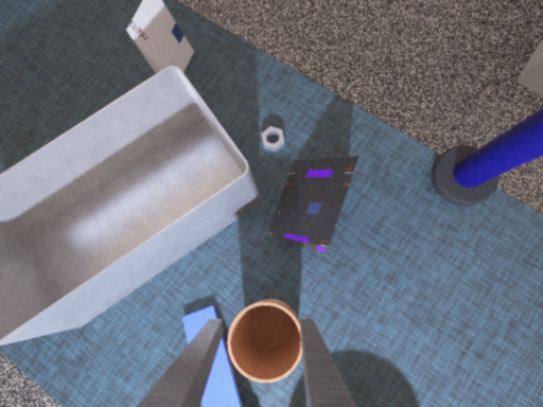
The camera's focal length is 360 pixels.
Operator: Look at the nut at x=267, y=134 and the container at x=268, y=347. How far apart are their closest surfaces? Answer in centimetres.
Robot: 22.2 centimeters
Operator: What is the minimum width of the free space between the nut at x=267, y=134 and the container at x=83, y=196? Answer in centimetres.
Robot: 4.8 centimeters
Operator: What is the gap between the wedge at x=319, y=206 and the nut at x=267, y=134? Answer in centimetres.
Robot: 2.9 centimeters
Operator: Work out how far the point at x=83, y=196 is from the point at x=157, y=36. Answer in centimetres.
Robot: 26.5 centimeters
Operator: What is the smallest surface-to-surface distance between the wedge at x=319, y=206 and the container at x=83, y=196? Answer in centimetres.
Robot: 2.7 centimeters
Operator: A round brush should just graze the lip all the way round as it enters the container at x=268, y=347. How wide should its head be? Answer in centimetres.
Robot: 7.5 centimeters
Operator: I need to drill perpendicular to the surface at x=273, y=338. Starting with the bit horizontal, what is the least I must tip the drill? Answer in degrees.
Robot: 90°
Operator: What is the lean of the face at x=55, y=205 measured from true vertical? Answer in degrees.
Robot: 0°
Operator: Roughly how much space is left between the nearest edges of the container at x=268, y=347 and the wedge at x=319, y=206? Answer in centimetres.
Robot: 8.1 centimeters
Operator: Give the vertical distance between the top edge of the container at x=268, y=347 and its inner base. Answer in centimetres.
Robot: 12.8 centimeters
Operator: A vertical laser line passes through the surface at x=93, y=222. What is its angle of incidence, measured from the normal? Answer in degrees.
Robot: 0°
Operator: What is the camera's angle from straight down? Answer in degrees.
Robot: 12°
